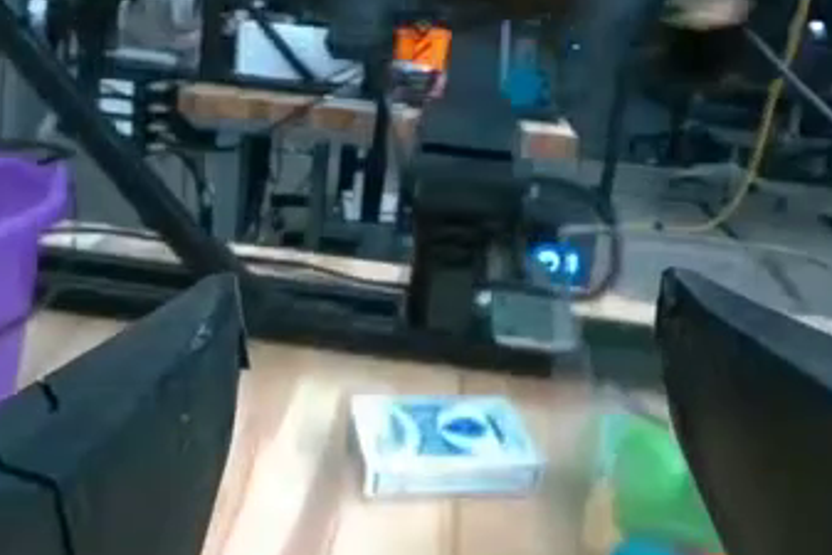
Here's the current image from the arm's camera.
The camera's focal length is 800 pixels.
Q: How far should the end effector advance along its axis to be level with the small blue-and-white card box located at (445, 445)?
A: 244 mm
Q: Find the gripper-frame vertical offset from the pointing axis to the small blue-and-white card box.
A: Down by 220 mm
